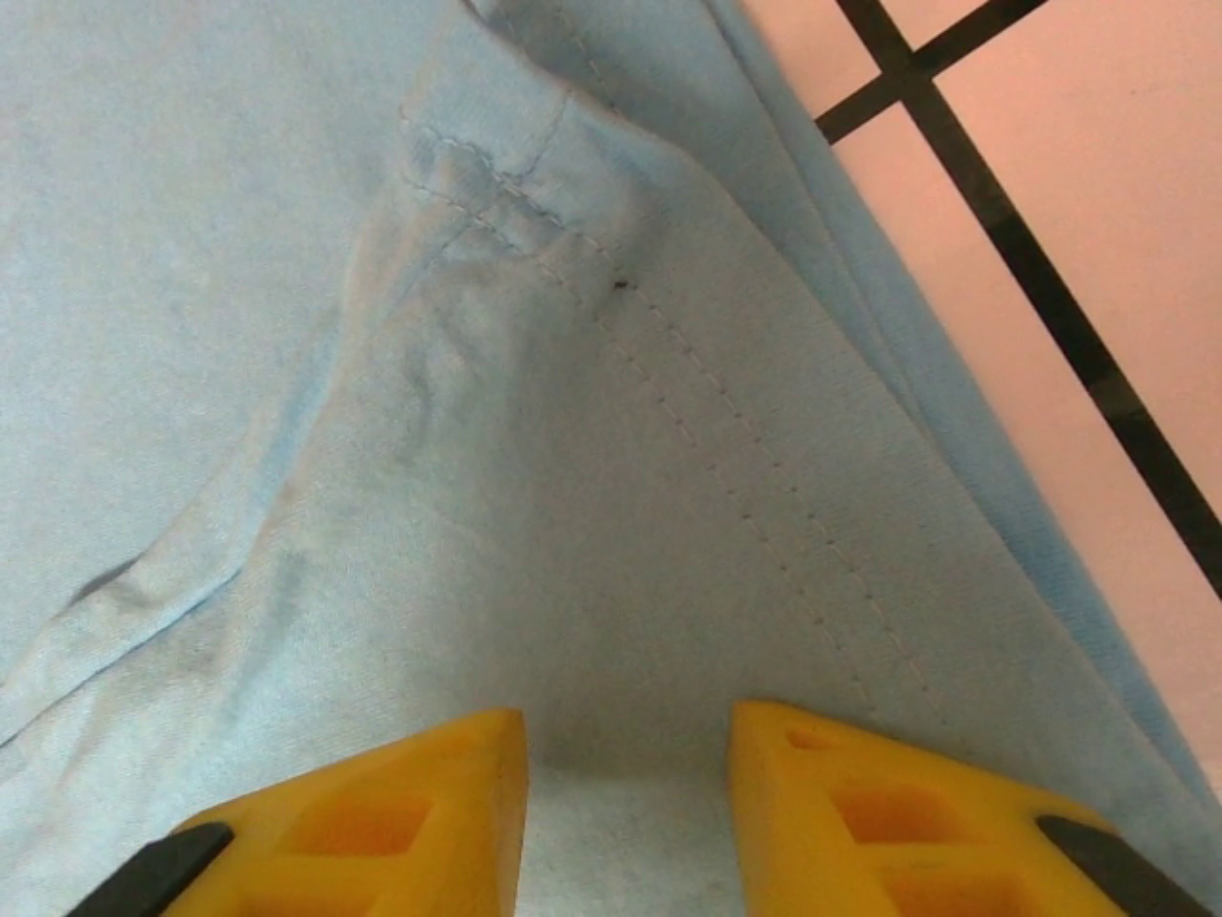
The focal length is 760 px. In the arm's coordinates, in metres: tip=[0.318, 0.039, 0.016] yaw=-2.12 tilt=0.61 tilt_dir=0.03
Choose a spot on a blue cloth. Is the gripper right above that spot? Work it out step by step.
Blue cloth: pixel (617, 449)
Where the gripper would land: (635, 737)
Error right in the picture ≈ -0.001 m
Error up in the picture ≈ 0.037 m
Picture right, in the arm's axes = (cos(yaw), sin(yaw)) = (cos(-2.12), sin(-2.12)) = (-0.522, -0.853)
Picture up, in the arm's axes = (-sin(yaw), cos(yaw)) = (0.853, -0.522)
Move = error right * picture right + error up * picture up = -0.001 * (-0.522, -0.853) + 0.037 * (0.853, -0.522) = (0.032, -0.018) m
Target = tip + move = (0.318, 0.039) + (0.032, -0.018) = (0.350, 0.021) m
Distance to move = sqrt(0.032^2 + (-0.018)^2) = 0.037 m
Lined up (within 0.02 m)? 0.037 >= 0.02, so no
